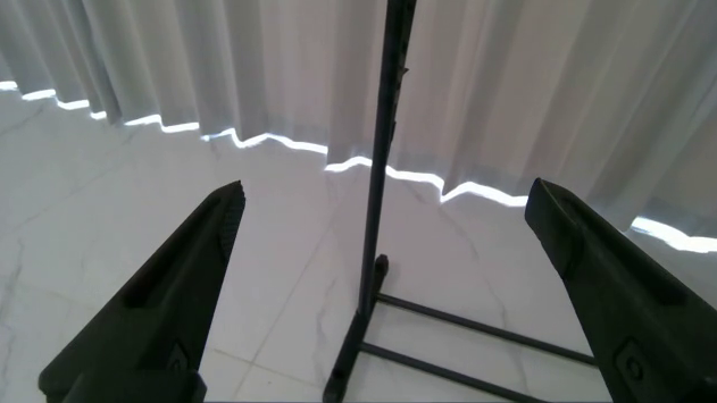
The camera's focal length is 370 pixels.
the spot at (442, 149) range from camera (cm)	127
d(the spot at (705, 95), the spot at (550, 294)) (cm)	64
distance camera to the spot at (177, 91) (cm)	140
the spot at (432, 58) depth from viewpoint (cm)	113
the spot at (550, 294) observed depth (cm)	98
viewer distance to the spot at (705, 95) (cm)	94
measured distance the spot at (517, 85) to the spot at (432, 58) (cm)	27
front-most of the spot at (517, 85), the spot at (157, 53)	spot at (517, 85)
